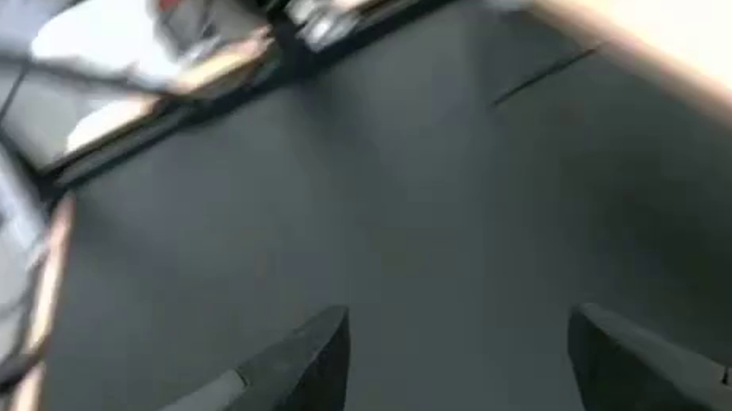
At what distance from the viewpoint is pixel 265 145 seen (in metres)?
0.598

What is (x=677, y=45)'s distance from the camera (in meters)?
0.242

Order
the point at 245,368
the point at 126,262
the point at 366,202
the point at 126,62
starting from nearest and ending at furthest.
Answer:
the point at 245,368 < the point at 366,202 < the point at 126,262 < the point at 126,62

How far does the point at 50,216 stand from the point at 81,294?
0.187m

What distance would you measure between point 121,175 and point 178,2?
2.549 metres

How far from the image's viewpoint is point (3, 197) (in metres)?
0.615

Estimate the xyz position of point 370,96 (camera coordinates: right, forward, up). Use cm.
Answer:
(0.7, 58.8, 12.3)

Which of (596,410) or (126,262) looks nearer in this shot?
(596,410)

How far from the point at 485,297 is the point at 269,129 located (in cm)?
36.1

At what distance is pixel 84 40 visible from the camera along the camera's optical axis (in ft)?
7.040

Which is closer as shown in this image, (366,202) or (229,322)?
(229,322)

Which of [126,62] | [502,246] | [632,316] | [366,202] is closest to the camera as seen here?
[632,316]

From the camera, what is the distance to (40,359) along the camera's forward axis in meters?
0.487

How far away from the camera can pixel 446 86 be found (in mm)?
549

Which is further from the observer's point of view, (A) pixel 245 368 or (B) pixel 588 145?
(B) pixel 588 145

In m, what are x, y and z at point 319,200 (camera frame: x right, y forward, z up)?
(-0.043, 0.495, 0.004)

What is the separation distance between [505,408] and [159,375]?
0.917ft

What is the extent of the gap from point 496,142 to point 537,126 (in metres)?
0.040

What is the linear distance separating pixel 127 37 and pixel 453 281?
2.192 meters

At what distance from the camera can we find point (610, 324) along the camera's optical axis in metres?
0.087

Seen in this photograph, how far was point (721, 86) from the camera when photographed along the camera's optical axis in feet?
0.704

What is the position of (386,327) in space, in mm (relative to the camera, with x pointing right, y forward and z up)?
(16, 369, -89)

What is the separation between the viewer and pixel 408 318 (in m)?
0.368
